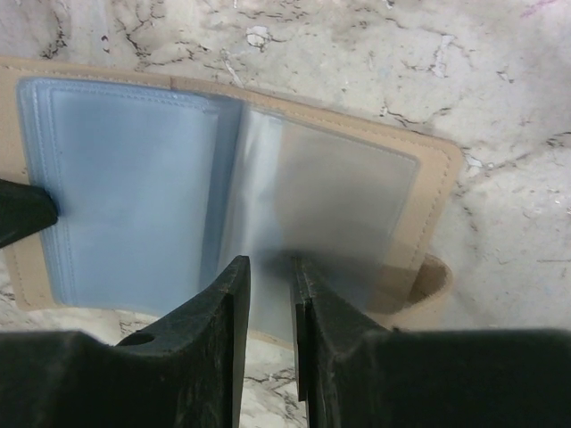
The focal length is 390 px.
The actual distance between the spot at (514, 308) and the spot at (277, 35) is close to 5 inches.
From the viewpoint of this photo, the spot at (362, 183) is 5 inches away.
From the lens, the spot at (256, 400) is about 8 inches away.
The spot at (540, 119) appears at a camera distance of 4 inches.
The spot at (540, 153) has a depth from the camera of 5 inches.
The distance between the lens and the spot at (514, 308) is 5 inches.
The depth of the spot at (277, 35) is 5 inches.
